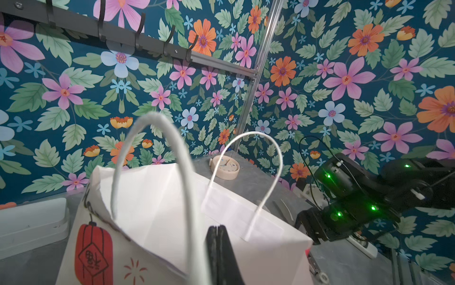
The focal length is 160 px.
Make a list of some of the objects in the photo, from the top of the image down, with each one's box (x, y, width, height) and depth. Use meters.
black hook rack: [98, 0, 8, 42]; 0.339 m
beige round clock: [209, 155, 31, 25]; 0.682 m
white power strip: [346, 236, 32, 23]; 0.503 m

